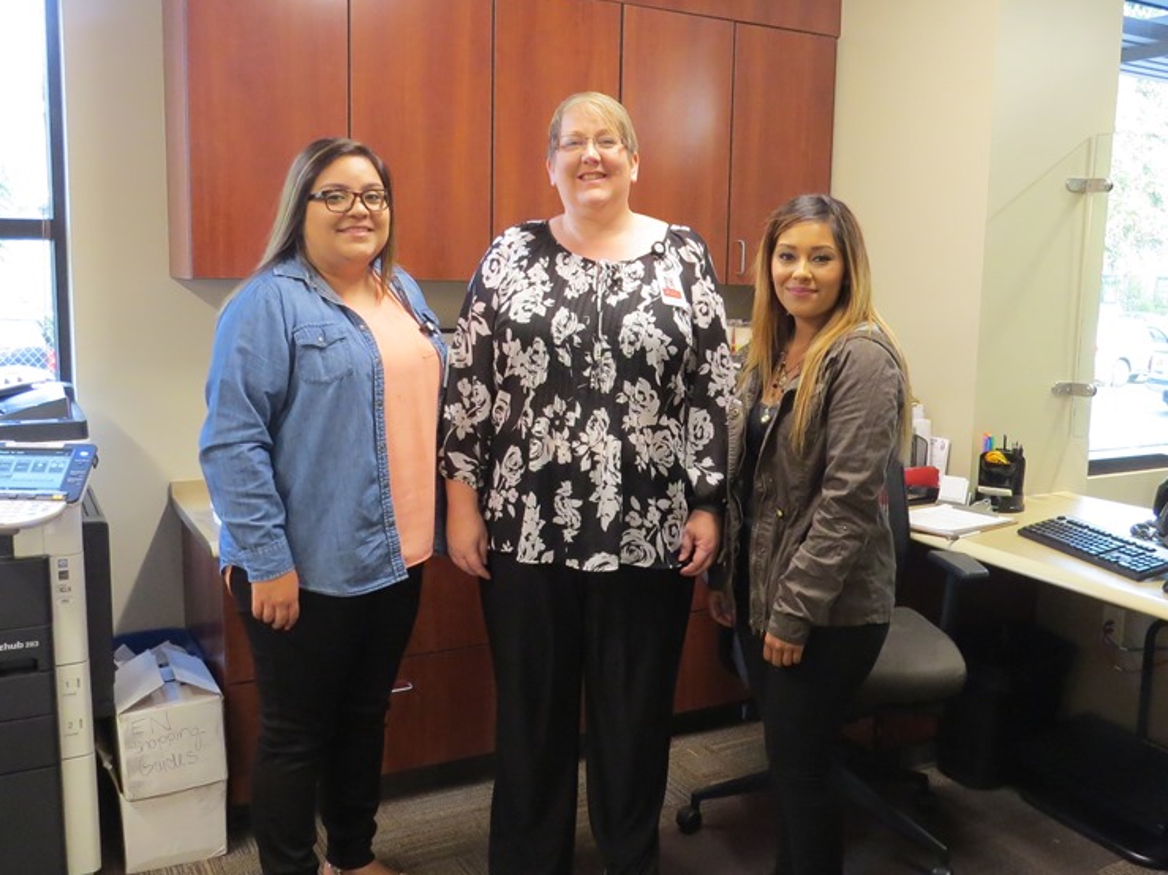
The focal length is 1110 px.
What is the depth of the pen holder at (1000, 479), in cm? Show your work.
Opposite edges: (1001, 446), (1001, 513)
Actual size ≈ 17.5 cm
Size in pixels = 513 − 446 = 67 px
Depth = focal length × actual size / size in pixels = 1110 × 17.5 / 67 = 289.9 cm
